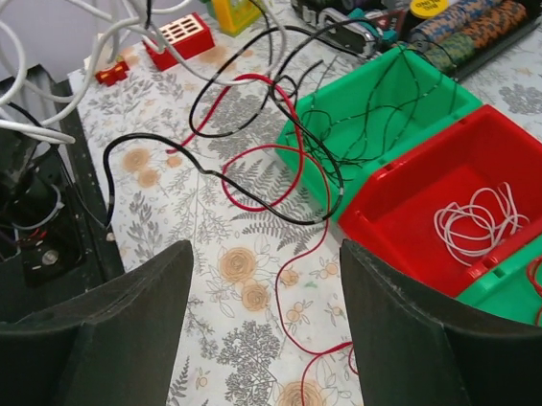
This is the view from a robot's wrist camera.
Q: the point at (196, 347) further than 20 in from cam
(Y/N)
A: N
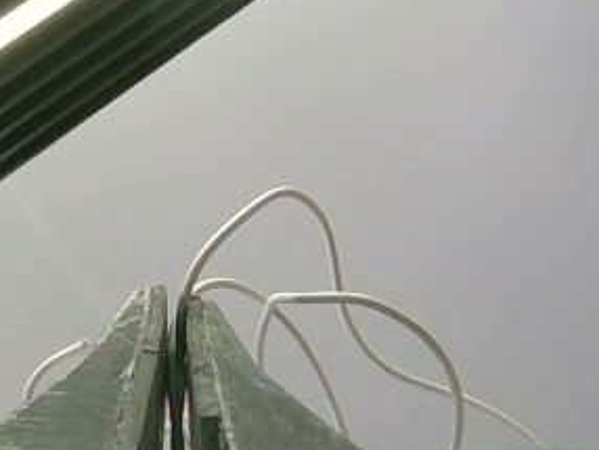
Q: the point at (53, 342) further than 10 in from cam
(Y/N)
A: Y
